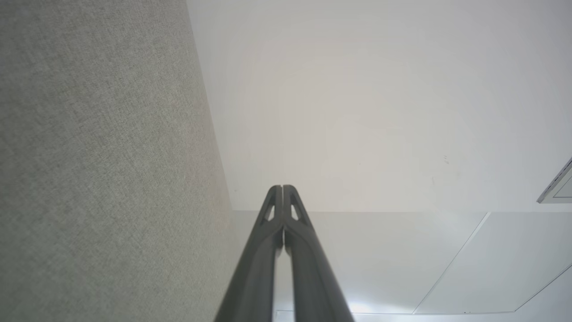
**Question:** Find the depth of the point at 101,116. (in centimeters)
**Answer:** 14.7 centimeters

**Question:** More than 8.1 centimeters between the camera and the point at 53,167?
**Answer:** yes

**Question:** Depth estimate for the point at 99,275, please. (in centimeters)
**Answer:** 14.5 centimeters

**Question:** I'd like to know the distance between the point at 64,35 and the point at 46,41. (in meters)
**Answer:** 0.013 meters

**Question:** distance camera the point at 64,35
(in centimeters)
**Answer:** 12.0 centimeters

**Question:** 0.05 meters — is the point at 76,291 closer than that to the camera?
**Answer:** no

